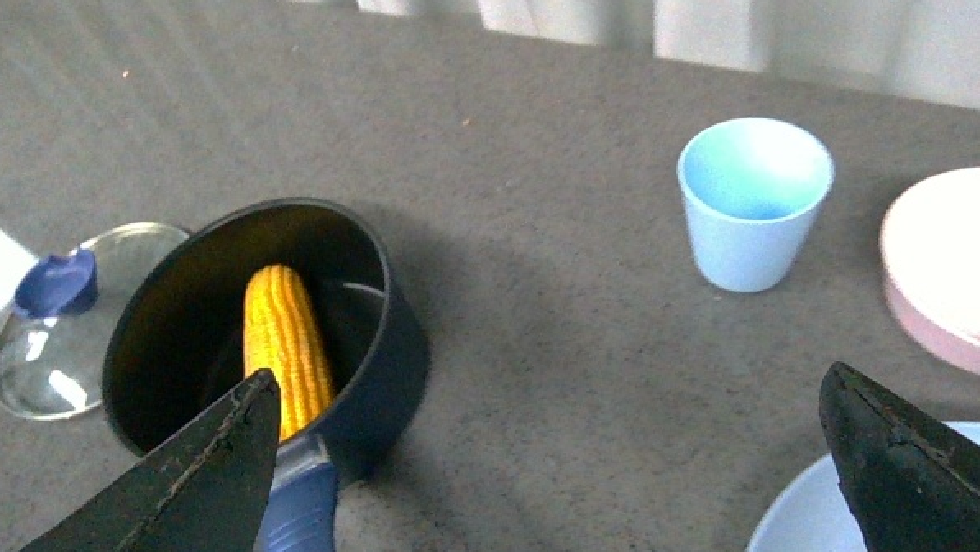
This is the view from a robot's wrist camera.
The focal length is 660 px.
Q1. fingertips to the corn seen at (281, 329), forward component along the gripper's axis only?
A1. 23.0 cm

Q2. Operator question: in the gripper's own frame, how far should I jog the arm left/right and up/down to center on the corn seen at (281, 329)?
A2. left: 13.4 cm, then down: 17.0 cm

